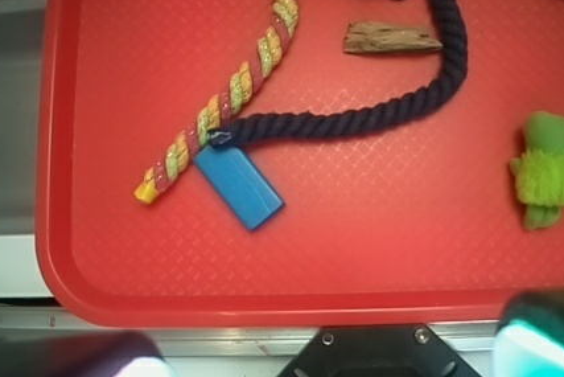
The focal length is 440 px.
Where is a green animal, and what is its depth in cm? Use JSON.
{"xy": [548, 169], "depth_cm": 25.6}
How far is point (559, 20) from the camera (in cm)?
29.4
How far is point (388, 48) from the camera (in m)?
0.281
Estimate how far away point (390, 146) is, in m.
0.285
